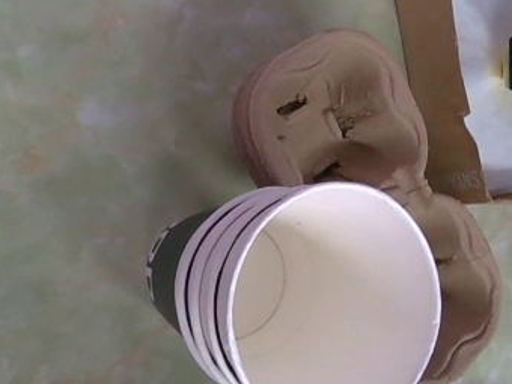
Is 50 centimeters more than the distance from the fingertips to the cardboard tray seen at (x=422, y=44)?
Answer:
Yes.
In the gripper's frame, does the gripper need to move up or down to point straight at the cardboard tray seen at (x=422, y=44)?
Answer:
Down.
